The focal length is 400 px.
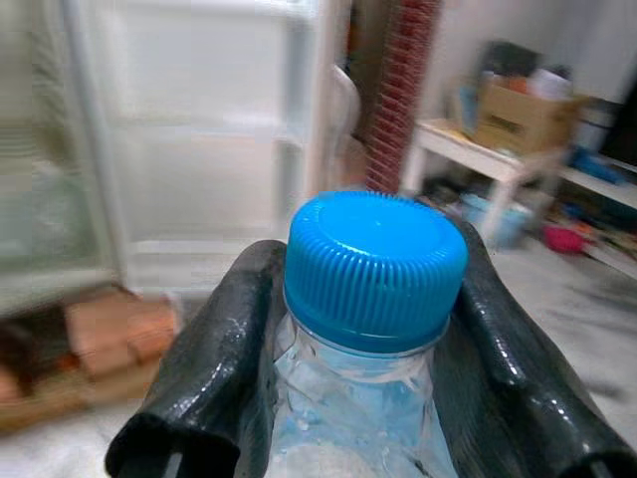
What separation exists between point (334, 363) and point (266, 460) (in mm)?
21

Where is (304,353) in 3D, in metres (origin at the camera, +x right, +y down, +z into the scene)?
(-0.003, 0.021, 0.070)

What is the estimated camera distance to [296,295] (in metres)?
0.07

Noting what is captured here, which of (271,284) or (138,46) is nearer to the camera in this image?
(271,284)

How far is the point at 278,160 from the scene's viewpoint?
771mm

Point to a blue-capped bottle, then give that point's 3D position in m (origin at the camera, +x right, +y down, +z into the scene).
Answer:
(373, 263), at (0.008, 0.004, 0.060)

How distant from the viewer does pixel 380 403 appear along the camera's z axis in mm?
71

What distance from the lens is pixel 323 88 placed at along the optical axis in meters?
0.68

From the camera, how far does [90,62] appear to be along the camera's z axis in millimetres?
594

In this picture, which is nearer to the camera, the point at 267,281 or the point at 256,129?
the point at 267,281

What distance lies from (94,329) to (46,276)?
172 millimetres

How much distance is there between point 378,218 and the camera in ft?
0.24

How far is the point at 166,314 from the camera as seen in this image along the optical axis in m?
0.90

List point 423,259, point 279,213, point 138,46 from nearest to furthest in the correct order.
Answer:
point 423,259 → point 138,46 → point 279,213

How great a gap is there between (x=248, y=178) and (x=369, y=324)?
72.8 centimetres

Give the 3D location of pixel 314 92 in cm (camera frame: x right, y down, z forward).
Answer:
(-0.8, -23.5, 66.9)

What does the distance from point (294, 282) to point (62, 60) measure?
0.80m

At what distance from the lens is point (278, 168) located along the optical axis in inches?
30.74
